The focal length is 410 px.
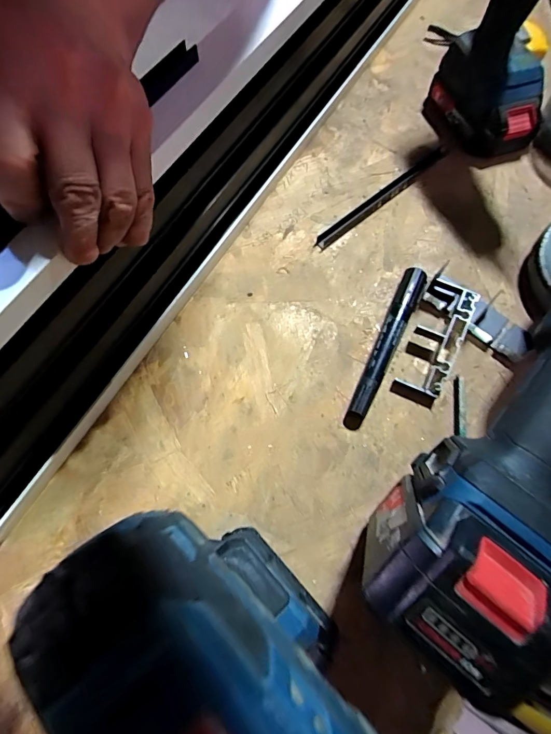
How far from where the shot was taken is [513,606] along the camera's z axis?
0.164 meters

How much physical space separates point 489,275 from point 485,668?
307 mm

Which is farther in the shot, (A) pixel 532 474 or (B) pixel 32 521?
(B) pixel 32 521

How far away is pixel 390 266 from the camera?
0.378 m

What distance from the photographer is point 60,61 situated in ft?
0.531

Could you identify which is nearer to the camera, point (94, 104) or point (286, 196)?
point (94, 104)

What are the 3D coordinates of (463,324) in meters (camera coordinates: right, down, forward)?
(0.149, -0.034, 0.329)

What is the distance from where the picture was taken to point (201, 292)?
36.2 cm

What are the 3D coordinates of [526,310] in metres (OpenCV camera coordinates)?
(0.220, -0.050, 0.363)

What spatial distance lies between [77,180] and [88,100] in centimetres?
3.2

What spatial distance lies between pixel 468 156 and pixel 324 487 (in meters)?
0.374

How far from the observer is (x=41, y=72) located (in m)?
0.161

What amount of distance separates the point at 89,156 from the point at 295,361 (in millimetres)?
201

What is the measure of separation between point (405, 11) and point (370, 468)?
594 mm

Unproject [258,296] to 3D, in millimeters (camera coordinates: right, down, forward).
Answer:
(-15, -62, 362)

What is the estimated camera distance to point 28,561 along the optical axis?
0.276 metres

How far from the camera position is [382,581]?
182 millimetres

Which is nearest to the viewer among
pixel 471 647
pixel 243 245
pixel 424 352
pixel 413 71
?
pixel 471 647

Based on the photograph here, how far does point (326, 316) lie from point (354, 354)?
4.2cm

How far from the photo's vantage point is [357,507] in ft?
0.954

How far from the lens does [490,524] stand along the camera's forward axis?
0.182 metres

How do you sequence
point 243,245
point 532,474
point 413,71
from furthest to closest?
1. point 413,71
2. point 243,245
3. point 532,474

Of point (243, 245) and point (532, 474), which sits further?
point (243, 245)
